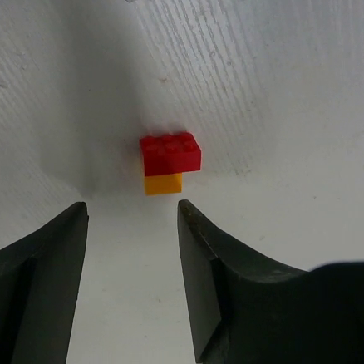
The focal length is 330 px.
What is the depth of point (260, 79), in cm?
13.6
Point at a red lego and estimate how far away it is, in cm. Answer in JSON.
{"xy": [170, 152], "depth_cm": 13.4}
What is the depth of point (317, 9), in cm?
12.3
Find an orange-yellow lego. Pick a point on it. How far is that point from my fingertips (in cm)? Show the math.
Where the fingertips would meet: pixel (132, 209), depth ≈ 14.9 cm
Orange-yellow lego: pixel (163, 183), depth ≈ 14.1 cm
Forward = object depth − fingertip depth = 14.1 − 14.9 = -0.8 cm
Right of the fingertips ≈ 1.4 cm
Down from the fingertips ≈ -1.2 cm
Straight-line distance = √(forward² + right² + down²) = √((-0.8)² + 1.4² + (-1.2)²) = 2.0 cm
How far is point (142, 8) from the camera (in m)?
0.116
